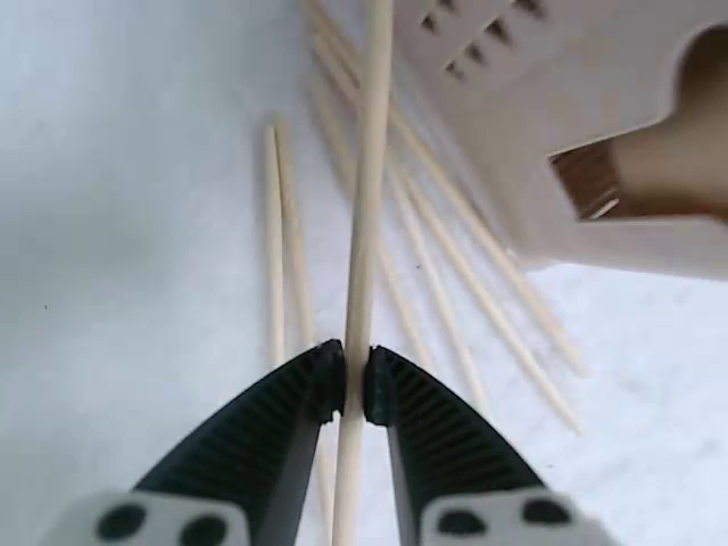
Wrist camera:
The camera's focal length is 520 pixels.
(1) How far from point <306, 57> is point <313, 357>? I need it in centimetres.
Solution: Straight line: 14.9 cm.
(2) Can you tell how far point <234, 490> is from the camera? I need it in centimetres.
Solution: Roughly 8.2 cm from the viewpoint.
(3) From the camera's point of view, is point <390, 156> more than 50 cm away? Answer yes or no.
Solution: No
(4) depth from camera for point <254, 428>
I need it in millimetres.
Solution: 97 mm, roughly.
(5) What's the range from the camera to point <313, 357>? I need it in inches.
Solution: 4.9 in.
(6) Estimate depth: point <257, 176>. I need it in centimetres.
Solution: Somewhere near 21.8 cm.
